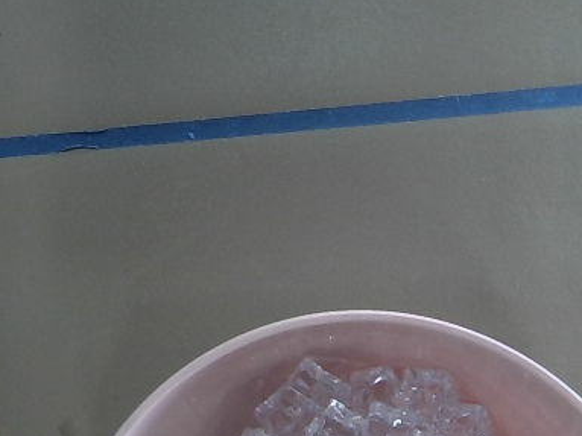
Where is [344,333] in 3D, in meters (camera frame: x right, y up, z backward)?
(0.019, -0.041, -0.247)

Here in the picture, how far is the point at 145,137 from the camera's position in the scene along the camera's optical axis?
1.131ft

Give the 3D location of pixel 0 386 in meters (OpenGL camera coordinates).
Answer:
(-0.139, -0.081, -0.329)

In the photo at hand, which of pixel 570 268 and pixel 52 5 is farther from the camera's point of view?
pixel 52 5

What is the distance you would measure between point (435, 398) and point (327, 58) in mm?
170

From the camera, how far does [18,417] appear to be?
12.85 inches

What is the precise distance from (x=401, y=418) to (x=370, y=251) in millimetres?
85

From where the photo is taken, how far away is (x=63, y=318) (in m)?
0.33

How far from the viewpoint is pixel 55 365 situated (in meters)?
0.33

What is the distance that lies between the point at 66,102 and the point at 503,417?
248 mm

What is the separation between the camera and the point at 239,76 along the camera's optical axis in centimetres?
34.8

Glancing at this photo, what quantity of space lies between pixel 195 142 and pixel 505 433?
192 mm

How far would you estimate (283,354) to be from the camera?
0.864 ft

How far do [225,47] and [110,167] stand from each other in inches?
3.22

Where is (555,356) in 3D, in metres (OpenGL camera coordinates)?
(0.122, -0.064, -0.326)

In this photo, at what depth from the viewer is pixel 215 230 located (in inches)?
13.29

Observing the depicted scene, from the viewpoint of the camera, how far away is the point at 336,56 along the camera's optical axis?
348 millimetres

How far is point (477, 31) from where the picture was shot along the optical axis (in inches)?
13.72

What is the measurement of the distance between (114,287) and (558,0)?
25.5 centimetres
